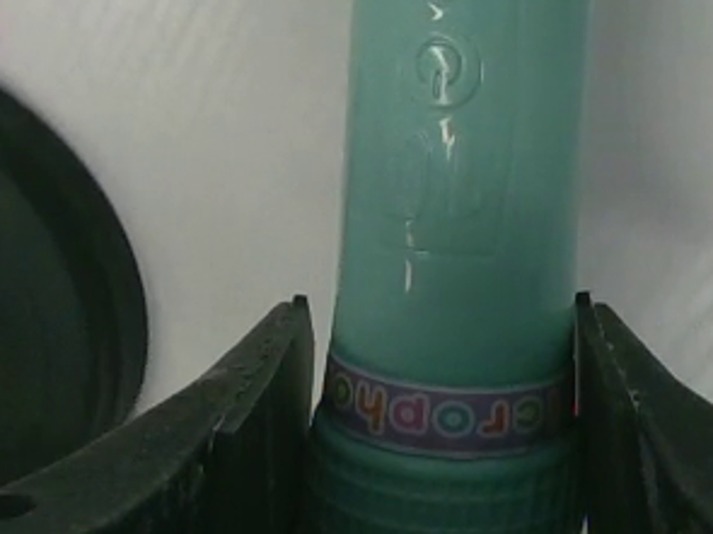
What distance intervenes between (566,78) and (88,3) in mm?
102

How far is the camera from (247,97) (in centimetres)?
18.0

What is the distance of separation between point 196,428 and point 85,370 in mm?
110

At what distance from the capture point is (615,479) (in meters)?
0.105

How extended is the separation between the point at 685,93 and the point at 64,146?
11.9cm

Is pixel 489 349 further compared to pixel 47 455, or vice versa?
pixel 47 455

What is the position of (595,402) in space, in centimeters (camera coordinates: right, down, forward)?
(3.0, 1.7, 11.8)

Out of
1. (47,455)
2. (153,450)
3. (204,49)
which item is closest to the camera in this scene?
(153,450)

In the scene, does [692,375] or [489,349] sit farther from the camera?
[692,375]

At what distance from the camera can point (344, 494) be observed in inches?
4.84

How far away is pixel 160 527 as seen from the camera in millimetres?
81

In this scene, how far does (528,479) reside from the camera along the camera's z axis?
12.0 centimetres

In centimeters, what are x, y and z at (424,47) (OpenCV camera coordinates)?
(0.8, -2.7, 11.5)

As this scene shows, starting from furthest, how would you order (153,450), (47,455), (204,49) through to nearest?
1. (47,455)
2. (204,49)
3. (153,450)

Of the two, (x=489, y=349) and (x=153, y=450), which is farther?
(x=489, y=349)

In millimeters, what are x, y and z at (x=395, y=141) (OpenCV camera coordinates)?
(5, -16, 118)

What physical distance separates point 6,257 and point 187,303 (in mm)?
35

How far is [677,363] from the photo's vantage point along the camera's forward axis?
0.178m

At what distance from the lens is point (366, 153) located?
0.402 feet

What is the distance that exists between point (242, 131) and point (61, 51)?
3.8 cm

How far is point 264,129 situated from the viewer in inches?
7.14

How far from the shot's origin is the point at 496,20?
4.43 inches

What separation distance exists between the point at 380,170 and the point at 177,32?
0.075 meters
